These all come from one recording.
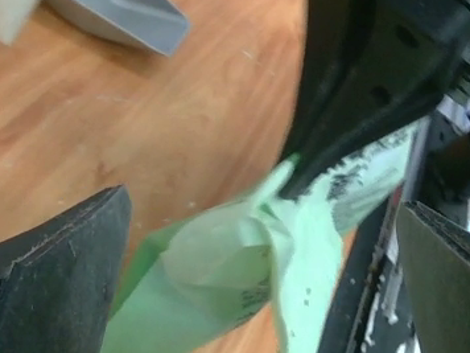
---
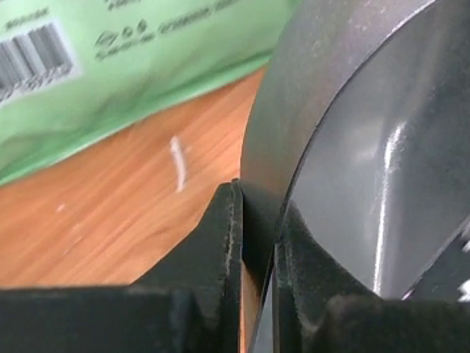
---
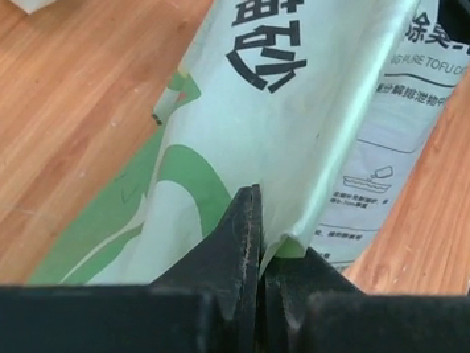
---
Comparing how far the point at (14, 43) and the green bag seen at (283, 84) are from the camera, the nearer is the green bag seen at (283, 84).
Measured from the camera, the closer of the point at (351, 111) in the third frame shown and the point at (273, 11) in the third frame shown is the point at (351, 111) in the third frame shown.
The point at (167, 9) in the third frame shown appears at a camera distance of 38 centimeters.
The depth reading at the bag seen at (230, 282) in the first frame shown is 20 centimeters.
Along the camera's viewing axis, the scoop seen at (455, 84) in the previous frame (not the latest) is 14 centimeters out.
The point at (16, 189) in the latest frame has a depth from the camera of 32 centimeters.
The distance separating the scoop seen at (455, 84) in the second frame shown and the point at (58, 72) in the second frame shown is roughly 20 centimeters.
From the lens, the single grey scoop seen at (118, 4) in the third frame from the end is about 45 centimeters away.
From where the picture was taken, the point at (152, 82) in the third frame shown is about 36 centimeters away.
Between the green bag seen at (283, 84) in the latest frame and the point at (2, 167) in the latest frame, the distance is 22 centimeters.
